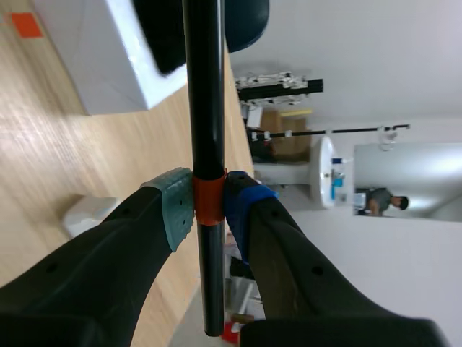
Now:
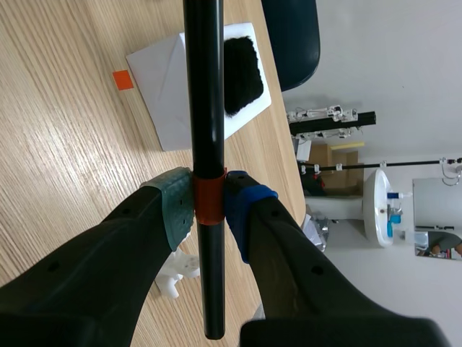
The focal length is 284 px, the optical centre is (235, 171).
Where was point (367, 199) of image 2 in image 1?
[314, 164]
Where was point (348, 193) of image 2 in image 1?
[296, 159]
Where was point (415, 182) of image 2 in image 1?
[356, 148]
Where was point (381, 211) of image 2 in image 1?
[326, 175]
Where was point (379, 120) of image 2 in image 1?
[326, 88]
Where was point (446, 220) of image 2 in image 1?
[380, 181]
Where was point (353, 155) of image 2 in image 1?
[301, 122]
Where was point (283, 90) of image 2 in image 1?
[230, 51]
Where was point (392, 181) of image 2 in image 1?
[336, 147]
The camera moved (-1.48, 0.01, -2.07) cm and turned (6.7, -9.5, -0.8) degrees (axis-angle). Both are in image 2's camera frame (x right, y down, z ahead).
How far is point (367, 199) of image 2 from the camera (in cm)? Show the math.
In image 1: (314, 164)
Lens distortion: small
Corrected for the turn = (314, 164) rotated by (-6.7, 9.5, 0.8) degrees = (368, 200)
Shift in x = 368 - 367 = 1 px, too small to triangulate
Depth by eye ~ 205.7 cm
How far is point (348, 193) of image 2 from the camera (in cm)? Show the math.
In image 1: (296, 159)
Lens distortion: small
Corrected for the turn = (296, 159) rotated by (-6.7, 9.5, 0.8) degrees = (348, 194)
Shift in y = 194 - 193 = 1 px, too small to triangulate
Depth by eye ~ 237.9 cm
